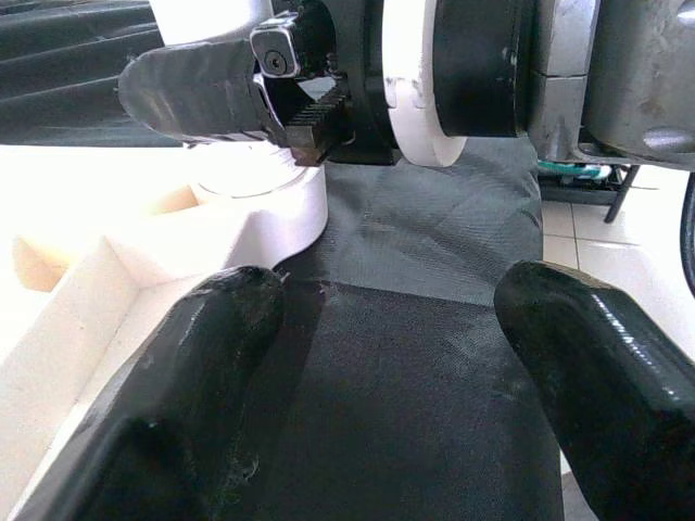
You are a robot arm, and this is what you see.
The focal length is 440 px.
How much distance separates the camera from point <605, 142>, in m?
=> It's 0.081 m away.
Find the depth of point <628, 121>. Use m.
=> The camera is 0.075 m from point <628, 121>.
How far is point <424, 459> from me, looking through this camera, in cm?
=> Close to 12.4 cm.
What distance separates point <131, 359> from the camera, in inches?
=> Close to 2.6 in.
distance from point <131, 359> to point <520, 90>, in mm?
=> I'd say 84 mm.
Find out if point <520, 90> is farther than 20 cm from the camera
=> No.
